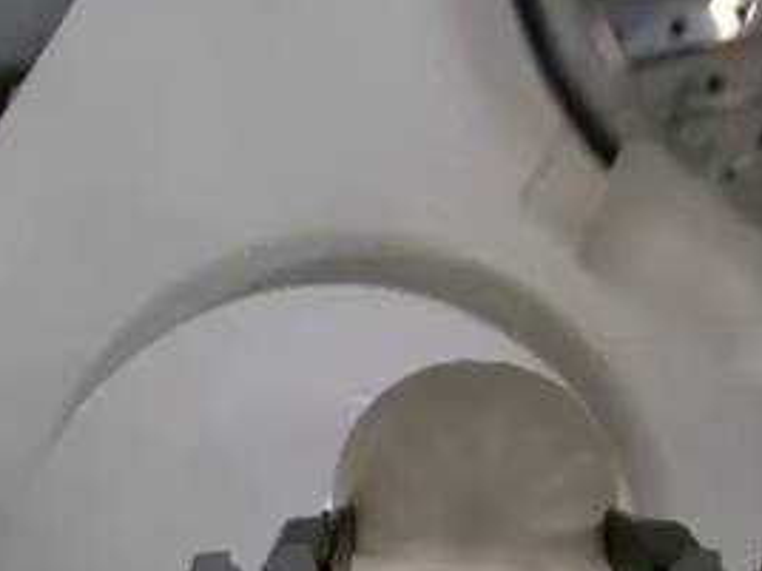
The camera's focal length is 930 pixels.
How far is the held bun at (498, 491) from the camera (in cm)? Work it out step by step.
True size ≈ 7.1 cm
Edge pixels: (334, 491), (618, 491)
Size in the image = 618 - 334 = 284 px
Depth = focal length · true size / size in the image = 930 · 7.1 / 284 = 23.2 cm
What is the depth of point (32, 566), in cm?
46.0
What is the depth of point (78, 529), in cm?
46.0
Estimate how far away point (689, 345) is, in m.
0.499
